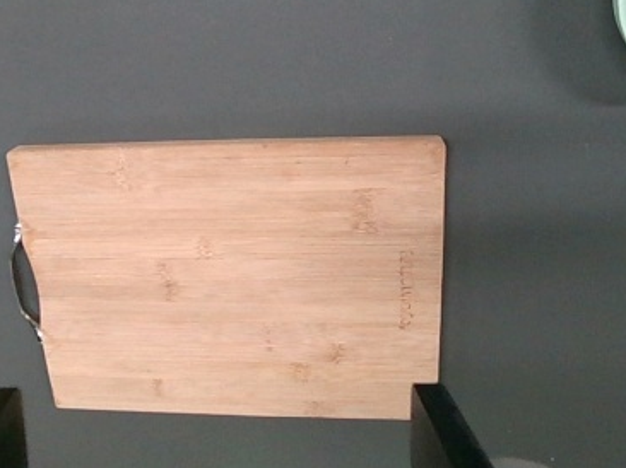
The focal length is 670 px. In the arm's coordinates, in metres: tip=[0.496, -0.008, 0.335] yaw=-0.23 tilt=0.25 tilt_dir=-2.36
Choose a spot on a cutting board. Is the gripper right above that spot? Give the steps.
Cutting board: at (243, 277)
Where the gripper would land: (309, 126)
Gap right in the picture ≈ -0.050 m
Gap up in the picture ≈ -0.120 m
Picture right, in the arm's axes = (cos(yaw), sin(yaw)) = (cos(-0.23), sin(-0.23)) = (0.974, -0.228)
Picture up, in the arm's axes = (-sin(yaw), cos(yaw)) = (0.228, 0.974)
Move = gap right × picture right + gap up × picture up = -0.050 × (0.974, -0.228) + (-0.120) × (0.228, 0.974) = (-0.076, -0.105) m
New position = tip + move = (0.496, -0.008) + (-0.076, -0.105) = (0.420, -0.113) m
Distance to move = √((-0.076)² + (-0.105)²) = 0.130 m
Lined up (within 0.02 m)? 0.130 ≥ 0.02, so no
